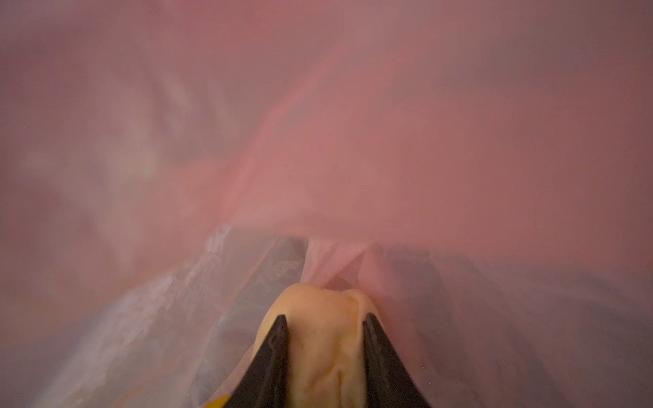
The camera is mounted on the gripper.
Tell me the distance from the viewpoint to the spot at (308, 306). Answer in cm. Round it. 9cm
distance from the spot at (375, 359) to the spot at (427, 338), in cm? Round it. 6cm
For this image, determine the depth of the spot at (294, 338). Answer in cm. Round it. 9cm
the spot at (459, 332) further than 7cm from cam Yes
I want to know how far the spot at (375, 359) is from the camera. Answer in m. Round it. 0.07m
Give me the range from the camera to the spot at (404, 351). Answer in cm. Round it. 12cm
